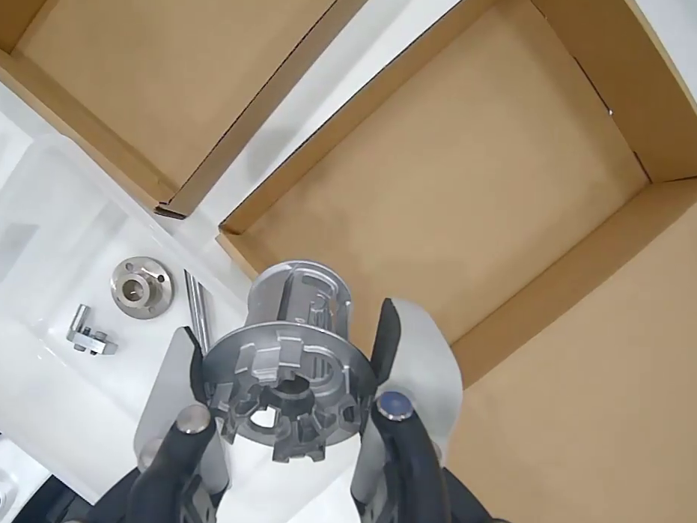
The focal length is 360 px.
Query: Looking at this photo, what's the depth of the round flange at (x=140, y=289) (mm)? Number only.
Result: 325
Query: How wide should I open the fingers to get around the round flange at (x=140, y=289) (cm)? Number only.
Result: 5.4
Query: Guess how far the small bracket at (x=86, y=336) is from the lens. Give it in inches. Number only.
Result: 12.7
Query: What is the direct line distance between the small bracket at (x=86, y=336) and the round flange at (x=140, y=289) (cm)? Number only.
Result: 6.4
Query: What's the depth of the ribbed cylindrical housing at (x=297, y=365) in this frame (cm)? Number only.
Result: 10.3
